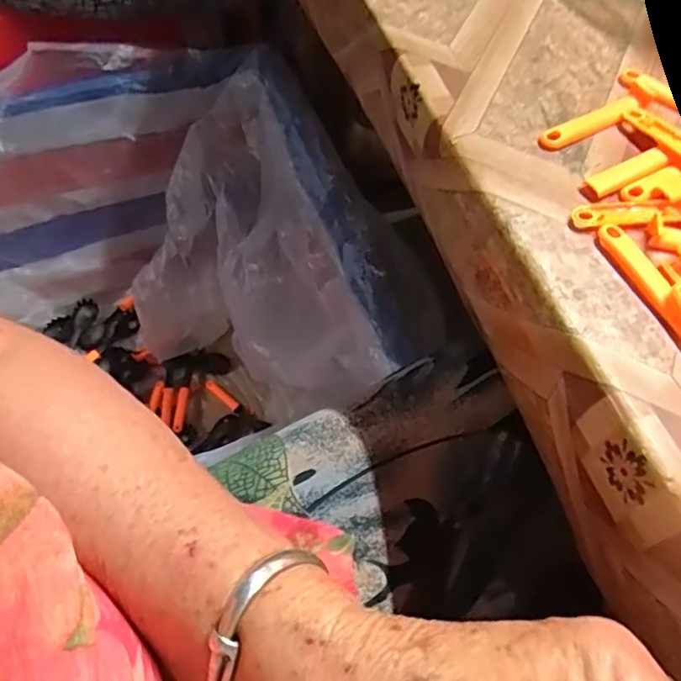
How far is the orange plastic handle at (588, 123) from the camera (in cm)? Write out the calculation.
Opposite edges: (539, 146), (639, 102)
Real size ≈ 6.4 cm
Apparent size = √((639 - 539)² + (146 - 102)²) = 109 px
Focal length ≈ 630 px
Depth = focal length · real size / apparent size = 630 · 6.4 / 109 = 37.0 cm
